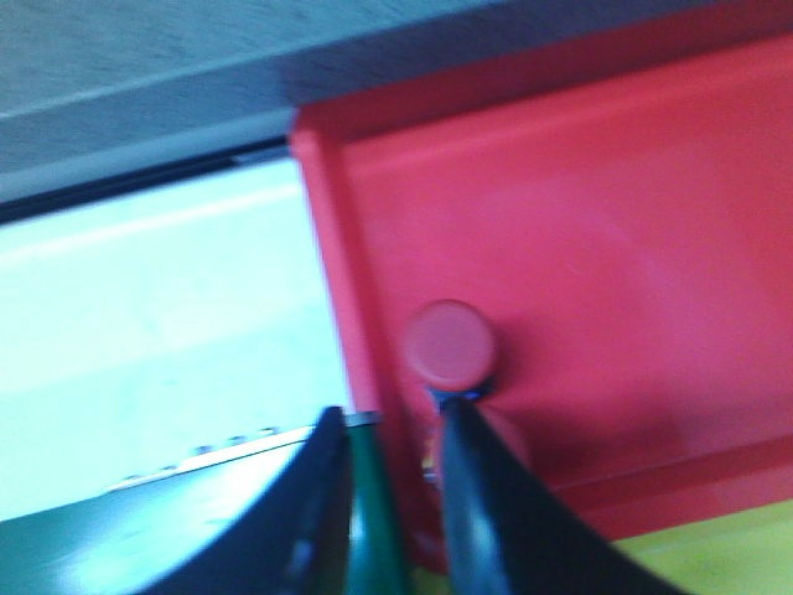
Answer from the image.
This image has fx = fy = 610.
the round red plastic button located at (451,342) breadth (cm) ... 3.8
closer one (the round red plastic button located at (451,342), the red plastic tray located at (595,210)) ... round red plastic button
